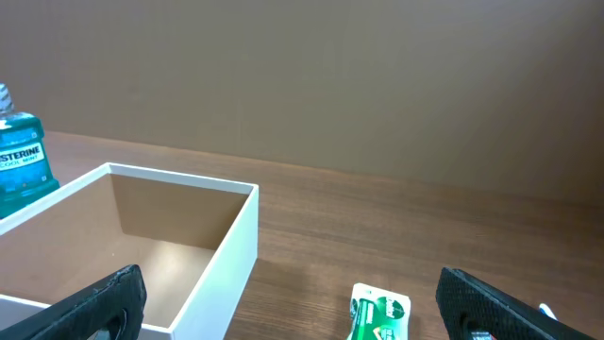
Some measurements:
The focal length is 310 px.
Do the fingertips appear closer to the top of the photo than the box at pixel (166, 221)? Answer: No.
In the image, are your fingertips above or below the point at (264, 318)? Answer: Above.
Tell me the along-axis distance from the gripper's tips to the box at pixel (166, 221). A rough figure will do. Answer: Roughly 24 centimetres.
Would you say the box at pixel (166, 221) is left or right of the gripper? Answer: Left.
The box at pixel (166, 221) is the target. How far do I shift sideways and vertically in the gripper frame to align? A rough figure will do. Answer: 17 centimetres to the left, then 15 centimetres down.
